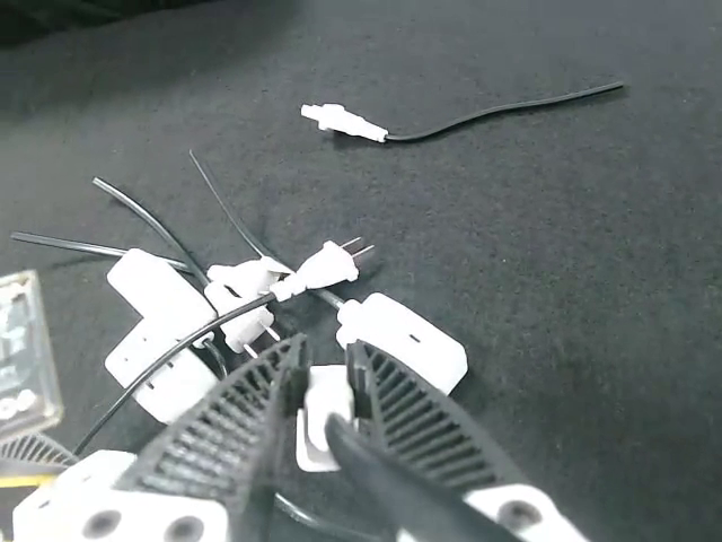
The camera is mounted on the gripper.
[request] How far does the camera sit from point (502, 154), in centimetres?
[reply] Approx. 24.9 centimetres
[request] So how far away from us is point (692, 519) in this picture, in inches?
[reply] Approx. 6.4 inches
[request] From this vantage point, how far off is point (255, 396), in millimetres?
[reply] Approx. 103 millimetres
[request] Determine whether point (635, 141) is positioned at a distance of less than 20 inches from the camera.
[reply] Yep
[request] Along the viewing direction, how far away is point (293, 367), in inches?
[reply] Approx. 4.5 inches
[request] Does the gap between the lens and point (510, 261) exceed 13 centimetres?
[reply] Yep
